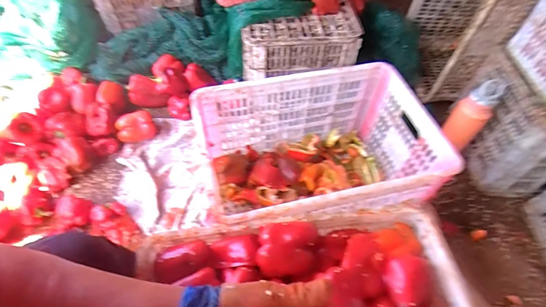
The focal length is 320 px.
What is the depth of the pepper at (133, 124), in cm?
98.8
